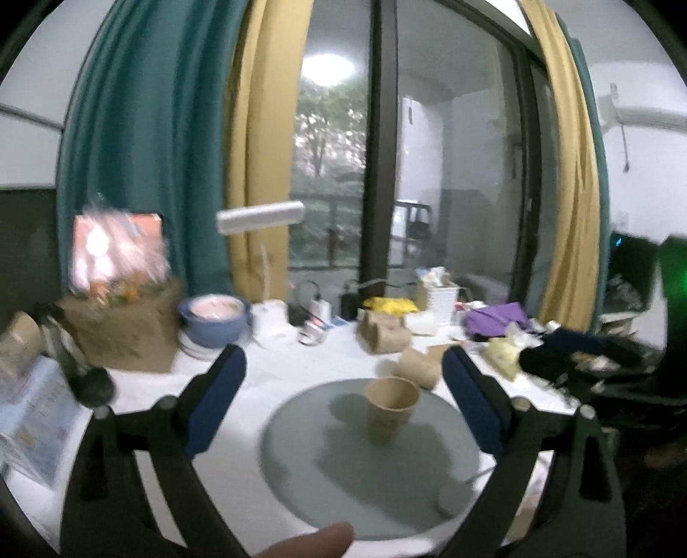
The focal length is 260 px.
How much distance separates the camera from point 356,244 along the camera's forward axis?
0.81 meters

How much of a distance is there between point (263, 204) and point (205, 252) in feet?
0.57

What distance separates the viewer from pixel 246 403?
0.38 m

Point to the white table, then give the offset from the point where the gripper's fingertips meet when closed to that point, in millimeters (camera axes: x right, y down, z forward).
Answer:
(142,386), offset (-355, 158, 211)

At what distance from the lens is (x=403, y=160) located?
75.6cm

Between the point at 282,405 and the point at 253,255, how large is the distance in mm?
337

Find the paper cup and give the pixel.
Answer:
(392,407)

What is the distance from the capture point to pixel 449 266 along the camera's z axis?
961 mm

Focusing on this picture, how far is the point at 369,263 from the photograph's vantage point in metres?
0.77

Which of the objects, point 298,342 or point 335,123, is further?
point 335,123

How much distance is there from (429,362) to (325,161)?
1.933ft

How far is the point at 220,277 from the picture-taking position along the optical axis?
1.887 ft

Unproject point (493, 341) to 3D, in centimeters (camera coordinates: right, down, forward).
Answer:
(34.5, 14.2, 51.4)

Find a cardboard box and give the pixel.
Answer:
[125,338]

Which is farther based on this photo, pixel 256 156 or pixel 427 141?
pixel 427 141

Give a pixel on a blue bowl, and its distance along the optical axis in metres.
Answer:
[213, 326], 0.465 metres

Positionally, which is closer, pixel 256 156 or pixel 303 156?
pixel 256 156

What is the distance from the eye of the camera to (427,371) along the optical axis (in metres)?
0.42

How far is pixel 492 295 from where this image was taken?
1.15 m

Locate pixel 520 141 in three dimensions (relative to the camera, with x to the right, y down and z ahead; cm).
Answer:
(89.9, -69.2, 96.3)

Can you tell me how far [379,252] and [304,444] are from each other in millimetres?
573

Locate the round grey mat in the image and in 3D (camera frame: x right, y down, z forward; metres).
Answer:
(317,463), at (-0.030, 0.237, 0.277)
